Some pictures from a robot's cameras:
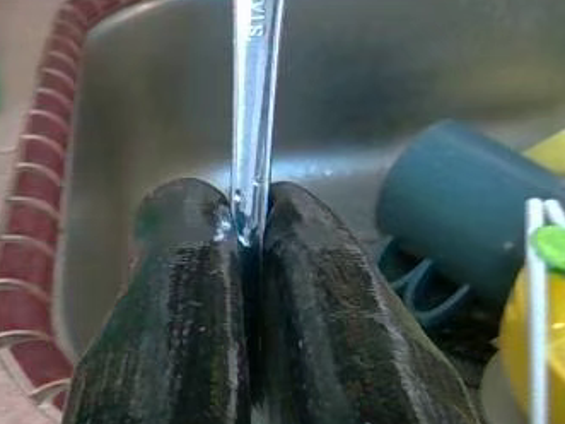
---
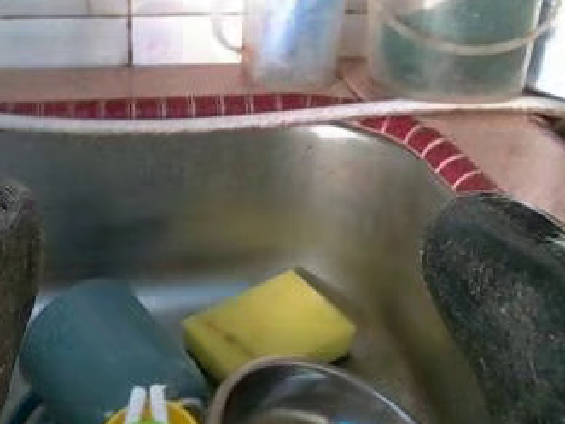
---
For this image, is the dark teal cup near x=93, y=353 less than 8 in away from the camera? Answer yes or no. No.
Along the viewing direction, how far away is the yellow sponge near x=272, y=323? About 18.0 in.
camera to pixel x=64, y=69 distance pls About 18.5 in.
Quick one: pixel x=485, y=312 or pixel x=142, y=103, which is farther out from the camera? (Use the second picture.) Pixel x=142, y=103.
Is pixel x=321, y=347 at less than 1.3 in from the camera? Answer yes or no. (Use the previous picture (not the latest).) No.
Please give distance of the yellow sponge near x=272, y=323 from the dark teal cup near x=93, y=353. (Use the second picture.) About 5.2 in.
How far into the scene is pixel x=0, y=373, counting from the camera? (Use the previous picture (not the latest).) About 6.2 in.
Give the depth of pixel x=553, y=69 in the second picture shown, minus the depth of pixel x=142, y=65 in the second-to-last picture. 3.9 in.
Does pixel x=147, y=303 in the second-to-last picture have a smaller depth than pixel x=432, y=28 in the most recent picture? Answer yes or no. Yes.
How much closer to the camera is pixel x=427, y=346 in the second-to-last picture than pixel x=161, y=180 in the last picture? 14.6 in.
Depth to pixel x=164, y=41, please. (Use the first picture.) About 15.2 in.
